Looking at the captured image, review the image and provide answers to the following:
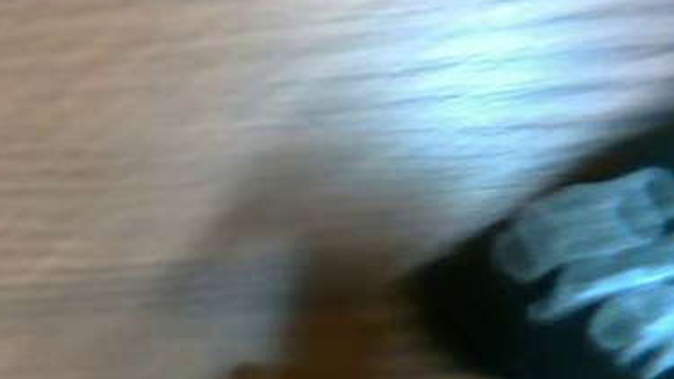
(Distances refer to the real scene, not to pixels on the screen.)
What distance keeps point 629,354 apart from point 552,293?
1.4 centimetres

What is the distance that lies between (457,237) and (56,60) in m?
0.082

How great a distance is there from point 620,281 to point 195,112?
0.249 ft

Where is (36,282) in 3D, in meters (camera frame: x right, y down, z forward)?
(-0.058, 0.018, 0.106)

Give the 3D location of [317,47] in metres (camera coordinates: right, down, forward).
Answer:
(-0.004, -0.025, 0.106)

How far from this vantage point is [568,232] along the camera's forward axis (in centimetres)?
9.6

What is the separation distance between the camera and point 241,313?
0.103 meters

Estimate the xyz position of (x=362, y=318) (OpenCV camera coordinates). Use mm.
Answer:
(4, 23, 102)

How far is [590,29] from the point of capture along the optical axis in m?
0.104

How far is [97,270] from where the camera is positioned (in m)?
0.105

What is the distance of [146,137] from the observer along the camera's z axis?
4.20 inches

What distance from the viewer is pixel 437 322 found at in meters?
0.099

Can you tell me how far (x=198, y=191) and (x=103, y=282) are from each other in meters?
0.025

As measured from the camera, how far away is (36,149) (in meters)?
0.108

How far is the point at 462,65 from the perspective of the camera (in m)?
0.105

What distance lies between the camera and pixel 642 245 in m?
0.094

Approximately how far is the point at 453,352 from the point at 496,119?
0.132 feet
